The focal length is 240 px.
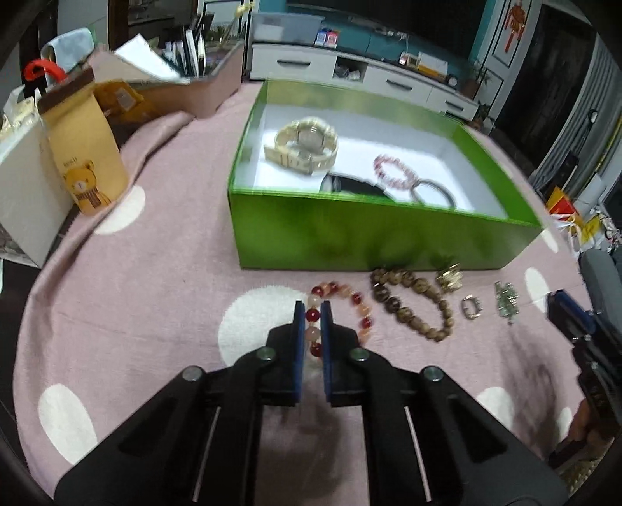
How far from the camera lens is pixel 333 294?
0.167 meters

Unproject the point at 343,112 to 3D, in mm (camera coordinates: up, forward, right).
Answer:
(168, 265, 40)

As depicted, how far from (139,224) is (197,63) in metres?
0.262

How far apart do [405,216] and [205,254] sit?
141 mm

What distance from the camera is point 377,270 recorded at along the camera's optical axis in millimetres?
177

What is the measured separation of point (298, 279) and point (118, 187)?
0.206 metres

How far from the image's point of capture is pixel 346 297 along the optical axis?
16.6 cm

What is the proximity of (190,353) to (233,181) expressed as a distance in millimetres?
107

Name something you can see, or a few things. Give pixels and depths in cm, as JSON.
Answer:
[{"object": "tablecloth", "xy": [156, 272], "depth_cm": 15.1}]

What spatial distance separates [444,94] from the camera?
152.8 centimetres

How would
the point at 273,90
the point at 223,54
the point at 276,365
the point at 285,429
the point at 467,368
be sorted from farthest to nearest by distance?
the point at 223,54, the point at 273,90, the point at 467,368, the point at 285,429, the point at 276,365

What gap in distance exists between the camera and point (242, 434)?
43mm

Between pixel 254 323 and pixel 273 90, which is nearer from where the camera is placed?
pixel 254 323

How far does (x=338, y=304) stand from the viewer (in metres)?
0.163

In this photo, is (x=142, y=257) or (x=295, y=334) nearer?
(x=295, y=334)

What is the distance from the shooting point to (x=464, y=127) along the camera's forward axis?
10.33 inches

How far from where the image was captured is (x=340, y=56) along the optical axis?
1310 mm

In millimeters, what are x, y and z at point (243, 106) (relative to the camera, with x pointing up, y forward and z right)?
(225, 325, -109)
